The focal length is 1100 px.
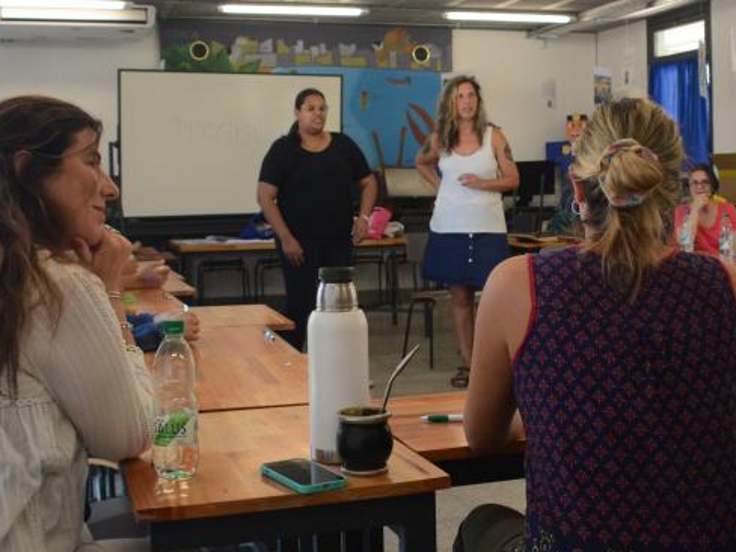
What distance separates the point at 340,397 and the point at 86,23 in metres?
10.2

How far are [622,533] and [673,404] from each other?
188 mm

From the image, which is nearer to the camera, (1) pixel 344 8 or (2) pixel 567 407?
(2) pixel 567 407

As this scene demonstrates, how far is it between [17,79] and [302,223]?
7.91 metres

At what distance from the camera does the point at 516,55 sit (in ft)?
43.3

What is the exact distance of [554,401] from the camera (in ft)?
5.10

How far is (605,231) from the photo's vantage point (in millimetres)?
1609

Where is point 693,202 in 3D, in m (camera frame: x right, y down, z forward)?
(1.82, -0.41, 6.05)

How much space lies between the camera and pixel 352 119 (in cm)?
1240

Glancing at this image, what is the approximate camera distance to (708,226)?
5.86 m

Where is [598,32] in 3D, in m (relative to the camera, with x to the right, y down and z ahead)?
(2.82, -2.99, 13.24)

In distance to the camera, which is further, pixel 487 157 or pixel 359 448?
pixel 487 157

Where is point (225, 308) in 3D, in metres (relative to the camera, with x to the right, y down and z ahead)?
(-0.51, 0.11, 4.05)

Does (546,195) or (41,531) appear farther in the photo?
(546,195)

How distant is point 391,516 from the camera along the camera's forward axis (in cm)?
168

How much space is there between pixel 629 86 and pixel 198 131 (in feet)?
16.1

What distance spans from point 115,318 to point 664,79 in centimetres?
1082

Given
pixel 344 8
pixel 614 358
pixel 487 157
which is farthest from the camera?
pixel 344 8

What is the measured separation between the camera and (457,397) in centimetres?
237

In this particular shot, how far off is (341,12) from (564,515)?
34.8 ft

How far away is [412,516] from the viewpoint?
170 centimetres

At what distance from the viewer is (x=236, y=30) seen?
40.2 ft

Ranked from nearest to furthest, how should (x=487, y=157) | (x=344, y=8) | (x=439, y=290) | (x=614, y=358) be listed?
(x=614, y=358) < (x=487, y=157) < (x=439, y=290) < (x=344, y=8)
